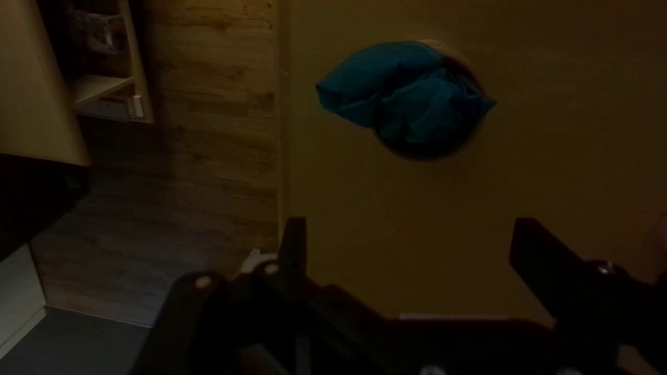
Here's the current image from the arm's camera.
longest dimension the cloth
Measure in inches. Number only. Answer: 5.1
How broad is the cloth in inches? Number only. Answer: 3.6
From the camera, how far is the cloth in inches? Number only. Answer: 12.3
